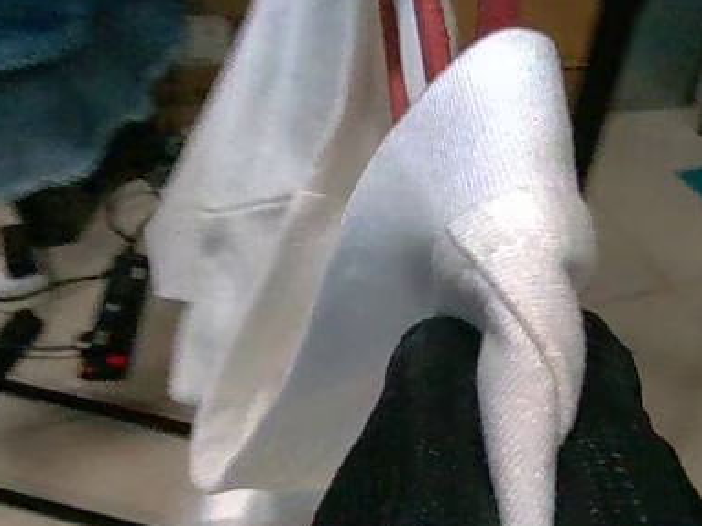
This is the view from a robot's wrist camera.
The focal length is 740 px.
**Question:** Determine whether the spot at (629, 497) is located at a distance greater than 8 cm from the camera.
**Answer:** no

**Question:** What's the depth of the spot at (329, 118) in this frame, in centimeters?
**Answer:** Roughly 18.4 cm.

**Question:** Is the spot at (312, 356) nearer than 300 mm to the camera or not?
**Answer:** yes

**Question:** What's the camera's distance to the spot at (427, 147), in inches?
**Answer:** The depth is 3.2 in.

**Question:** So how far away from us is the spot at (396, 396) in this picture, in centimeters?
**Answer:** 6.7 cm.

